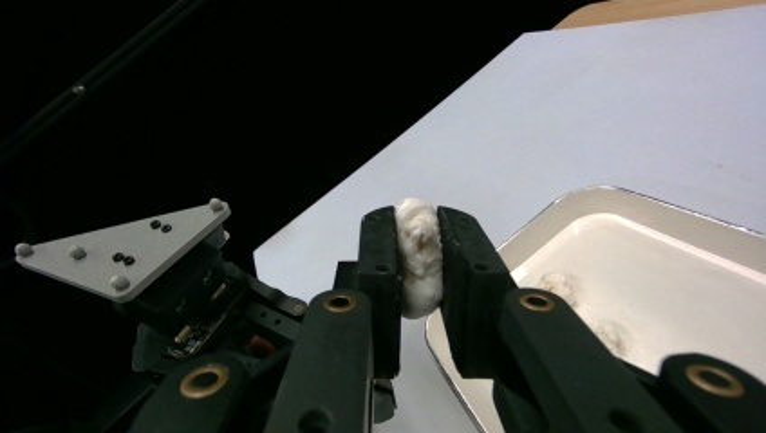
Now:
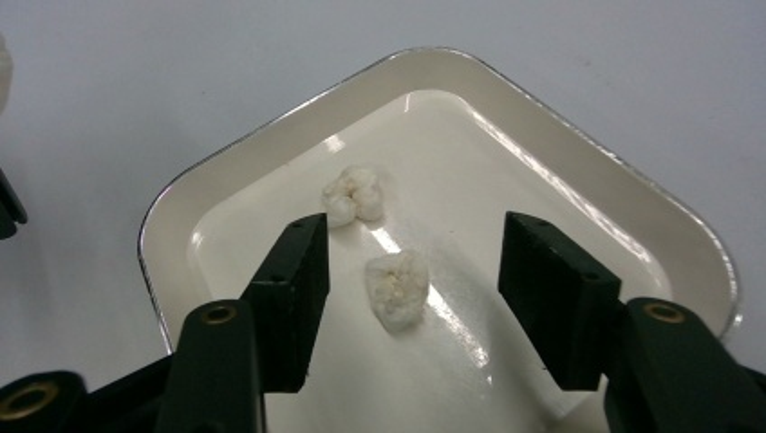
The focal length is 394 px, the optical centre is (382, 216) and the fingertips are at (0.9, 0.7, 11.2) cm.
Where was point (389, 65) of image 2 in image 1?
[556, 206]
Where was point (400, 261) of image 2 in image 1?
[595, 327]
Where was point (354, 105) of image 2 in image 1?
[539, 236]
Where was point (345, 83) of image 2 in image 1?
[529, 225]
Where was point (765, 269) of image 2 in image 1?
out of view
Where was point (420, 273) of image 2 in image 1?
[611, 332]
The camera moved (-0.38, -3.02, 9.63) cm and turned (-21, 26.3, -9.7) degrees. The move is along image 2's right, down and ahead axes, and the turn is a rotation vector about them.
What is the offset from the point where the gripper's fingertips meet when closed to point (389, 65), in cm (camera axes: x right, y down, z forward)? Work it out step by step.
In image 1: (556, 206)
Lens distortion: small
Without the rotation = (556, 206) rotated by (21, -26.3, 9.7) degrees = (380, 74)
Parallax in x = 380 - 389 = -9 px, too small to triangulate
Depth by eye ≈ 17.1 cm
Right of the camera = (x - centre x) × depth / focal length = (389 - 382) × 17.1 / 394 = 0.3 cm
Down from the camera = (y - centre y) × depth / focal length = (65 - 216) × 17.1 / 394 = -6.6 cm
Offset = (right, down, depth) - fingertips = (0.3, -6.6, 17.1) - (0.9, 0.7, 11.2) = (-0.6, -7.3, 5.9) cm
Is that point where the fingertips would close? no
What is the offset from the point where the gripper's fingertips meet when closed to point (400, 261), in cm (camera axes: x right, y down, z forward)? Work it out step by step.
In image 1: (595, 327)
Lens distortion: small
Without the rotation = (595, 327) rotated by (21, -26.3, 9.7) degrees = (385, 189)
Parallax in y = 189 - 261 = -72 px
Pixels from centre = 189 - 216 = -27 px
Depth = (focal length × move down - pixels from centre × move ahead) / parallax = (394 × (-3.02) - (-27) × 9.63) / (-72) = (-1189.88 - (-260.01)) / (-72) = -929.87 / (-72) = 12.9 cm
Right of the camera = (x - centre x) × depth / focal length = (400 - 382) × 12.9 / 394 = 0.6 cm
Down from the camera = (y - centre y) × depth / focal length = (261 - 216) × 12.9 / 394 = 1.5 cm
Offset = (right, down, depth) - fingertips = (0.6, 1.5, 12.9) - (0.9, 0.7, 11.2) = (-0.3, 0.8, 1.7) cm
Is that point where the fingertips would close? maybe
